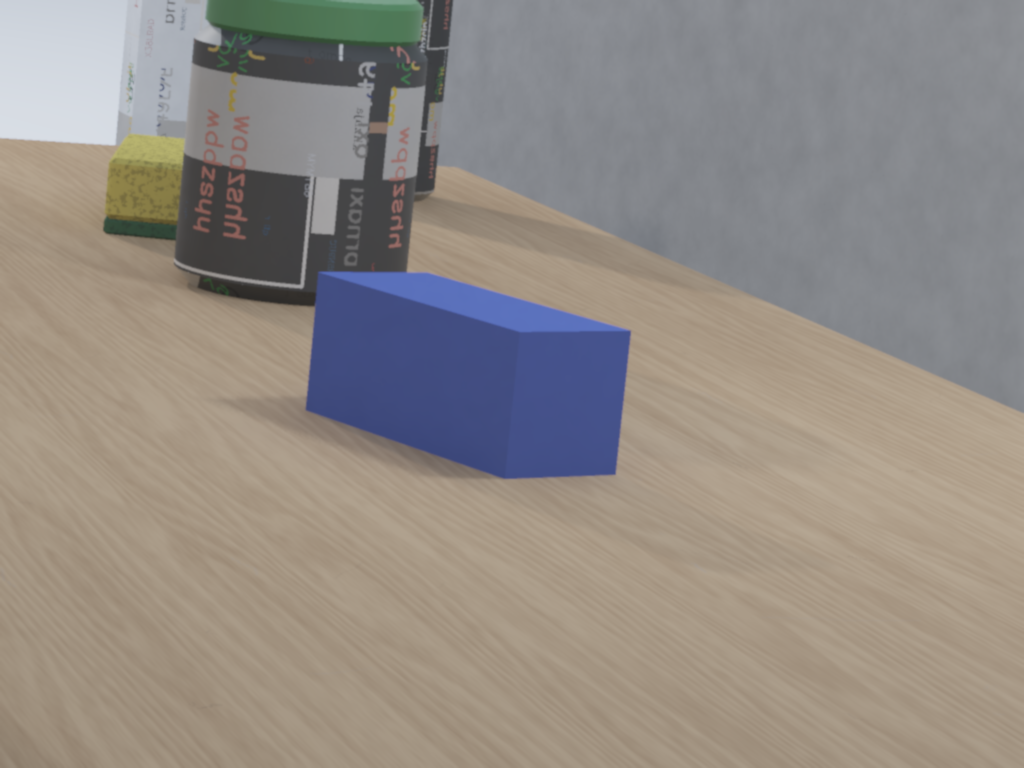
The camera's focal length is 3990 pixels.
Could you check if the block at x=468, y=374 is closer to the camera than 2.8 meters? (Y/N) Y
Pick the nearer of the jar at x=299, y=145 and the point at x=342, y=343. point at x=342, y=343
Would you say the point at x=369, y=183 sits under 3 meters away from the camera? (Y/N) Y
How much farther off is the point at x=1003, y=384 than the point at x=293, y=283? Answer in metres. 3.46
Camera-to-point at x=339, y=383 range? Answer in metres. 1.18
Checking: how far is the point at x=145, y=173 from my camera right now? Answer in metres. 1.53
